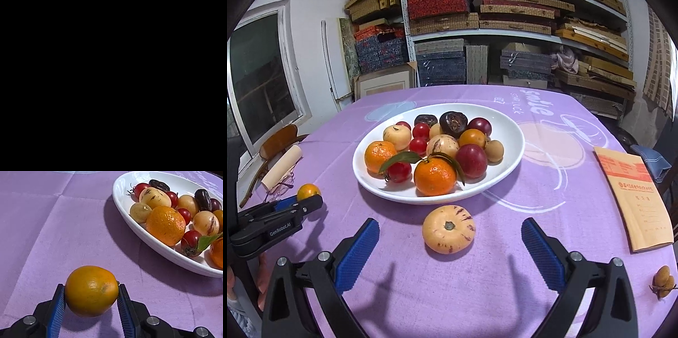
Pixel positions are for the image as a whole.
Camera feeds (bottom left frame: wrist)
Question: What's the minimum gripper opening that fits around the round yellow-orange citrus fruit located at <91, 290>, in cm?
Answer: 4

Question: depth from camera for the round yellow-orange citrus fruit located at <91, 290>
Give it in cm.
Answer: 10

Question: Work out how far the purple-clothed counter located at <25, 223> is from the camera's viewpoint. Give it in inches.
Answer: 8

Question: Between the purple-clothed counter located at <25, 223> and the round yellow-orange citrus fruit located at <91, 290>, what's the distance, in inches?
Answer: 6

